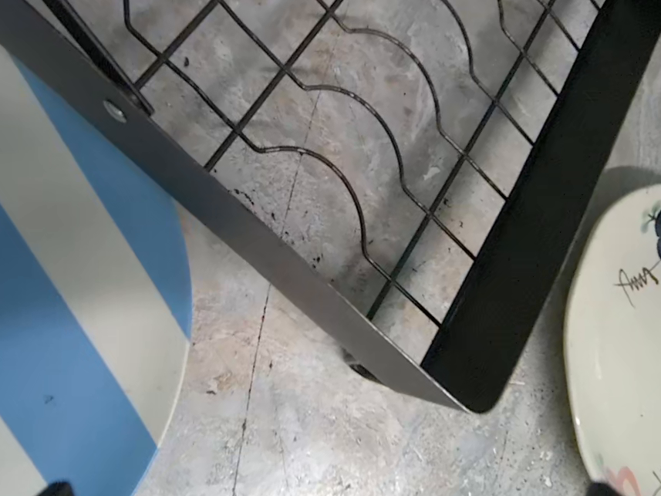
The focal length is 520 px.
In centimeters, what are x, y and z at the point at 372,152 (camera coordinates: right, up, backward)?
(2.0, 4.3, -24.8)

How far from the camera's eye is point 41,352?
187 mm

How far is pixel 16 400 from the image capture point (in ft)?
0.60

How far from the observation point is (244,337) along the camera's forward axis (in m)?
0.22

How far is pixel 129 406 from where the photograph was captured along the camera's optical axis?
19.6 centimetres

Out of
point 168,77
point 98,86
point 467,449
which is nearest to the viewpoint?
point 98,86

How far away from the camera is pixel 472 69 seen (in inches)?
10.69

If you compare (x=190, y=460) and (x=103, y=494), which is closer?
(x=103, y=494)

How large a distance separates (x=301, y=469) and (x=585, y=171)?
6.89 inches

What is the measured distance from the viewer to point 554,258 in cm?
21.7

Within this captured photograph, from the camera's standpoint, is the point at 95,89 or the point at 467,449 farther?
the point at 467,449

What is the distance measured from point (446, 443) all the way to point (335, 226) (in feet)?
0.38

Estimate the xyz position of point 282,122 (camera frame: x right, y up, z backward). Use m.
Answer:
(-0.021, 0.053, -0.229)

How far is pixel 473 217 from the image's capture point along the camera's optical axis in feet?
0.91

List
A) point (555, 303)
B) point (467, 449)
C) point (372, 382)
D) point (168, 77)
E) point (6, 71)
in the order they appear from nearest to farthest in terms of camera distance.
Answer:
point (6, 71)
point (168, 77)
point (372, 382)
point (467, 449)
point (555, 303)

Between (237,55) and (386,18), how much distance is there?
0.269ft

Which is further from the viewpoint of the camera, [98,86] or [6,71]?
[6,71]

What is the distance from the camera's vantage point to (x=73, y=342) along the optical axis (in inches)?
7.53

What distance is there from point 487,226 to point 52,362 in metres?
0.21

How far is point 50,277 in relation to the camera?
18.9 cm

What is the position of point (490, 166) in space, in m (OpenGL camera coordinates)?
(0.088, 0.043, -0.284)

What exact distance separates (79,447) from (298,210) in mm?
119

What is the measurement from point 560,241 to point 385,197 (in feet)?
0.26
